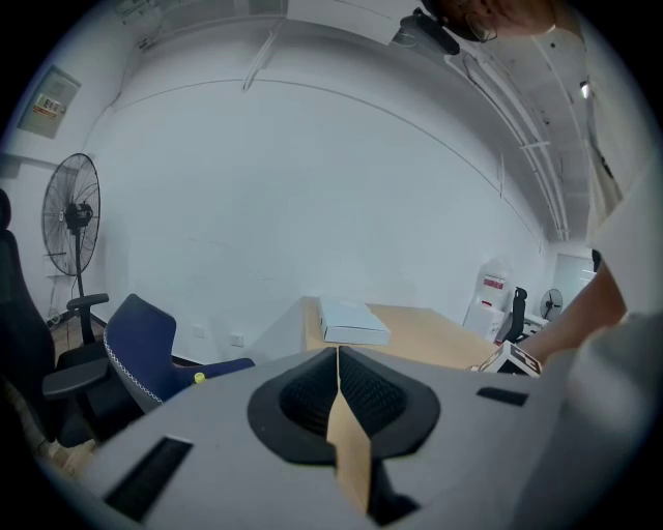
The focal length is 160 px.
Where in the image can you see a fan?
(73, 218)

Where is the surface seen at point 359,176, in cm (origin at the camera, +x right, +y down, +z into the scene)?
(16.2, -52.9, 84.8)

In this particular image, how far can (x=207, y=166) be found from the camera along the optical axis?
0.67 metres

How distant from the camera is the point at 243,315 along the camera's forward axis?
84.6cm

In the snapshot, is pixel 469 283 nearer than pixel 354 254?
No

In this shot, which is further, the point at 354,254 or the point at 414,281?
the point at 414,281

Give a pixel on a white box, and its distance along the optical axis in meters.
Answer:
(351, 320), 0.537 meters

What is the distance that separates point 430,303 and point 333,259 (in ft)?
2.84

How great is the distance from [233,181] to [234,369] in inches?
37.94

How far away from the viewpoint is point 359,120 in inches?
30.97

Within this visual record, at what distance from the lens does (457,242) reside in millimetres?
1071

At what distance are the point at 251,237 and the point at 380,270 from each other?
0.79 metres

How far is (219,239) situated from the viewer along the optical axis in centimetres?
75.4

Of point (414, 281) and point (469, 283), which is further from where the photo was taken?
point (469, 283)

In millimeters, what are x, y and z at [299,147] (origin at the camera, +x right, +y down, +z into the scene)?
(-187, -673, 757)

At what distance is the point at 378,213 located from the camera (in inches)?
35.64

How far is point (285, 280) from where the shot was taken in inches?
33.93

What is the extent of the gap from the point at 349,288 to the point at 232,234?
29.34 inches

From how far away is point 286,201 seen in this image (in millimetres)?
797
